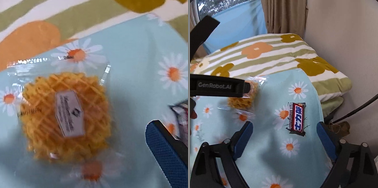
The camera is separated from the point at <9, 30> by 35.5 cm.
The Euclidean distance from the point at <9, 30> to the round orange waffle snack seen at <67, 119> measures 31.8 cm.
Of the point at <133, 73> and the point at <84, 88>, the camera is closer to the point at <84, 88>.
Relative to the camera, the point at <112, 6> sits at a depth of 37.4 cm.
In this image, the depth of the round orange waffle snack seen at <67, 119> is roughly 14.6 cm.
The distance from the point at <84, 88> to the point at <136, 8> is 31.9 cm.
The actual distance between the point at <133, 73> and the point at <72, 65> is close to 7.1 cm.
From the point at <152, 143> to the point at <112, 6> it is 35.6 cm.
